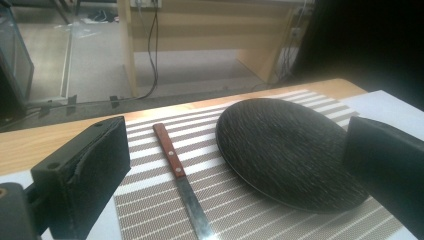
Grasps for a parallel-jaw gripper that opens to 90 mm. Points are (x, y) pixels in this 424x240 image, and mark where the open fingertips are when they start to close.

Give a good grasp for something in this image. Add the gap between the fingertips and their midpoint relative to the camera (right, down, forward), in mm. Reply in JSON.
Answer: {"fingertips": [[154, 153], [181, 146]], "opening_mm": 35, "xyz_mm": [-55, 40, 280]}

